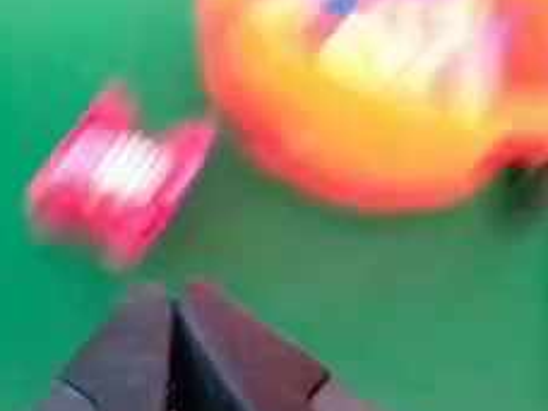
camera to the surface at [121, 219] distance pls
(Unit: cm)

About 31.2cm from the camera.

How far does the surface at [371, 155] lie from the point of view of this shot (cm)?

About 30.1cm from the camera.

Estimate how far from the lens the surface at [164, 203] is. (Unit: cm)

It's about 31.0cm away.

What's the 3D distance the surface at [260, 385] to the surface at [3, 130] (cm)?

approx 30.2cm

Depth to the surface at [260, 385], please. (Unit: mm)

The surface at [260, 385] sits about 75mm away.

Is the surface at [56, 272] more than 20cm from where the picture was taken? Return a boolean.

true

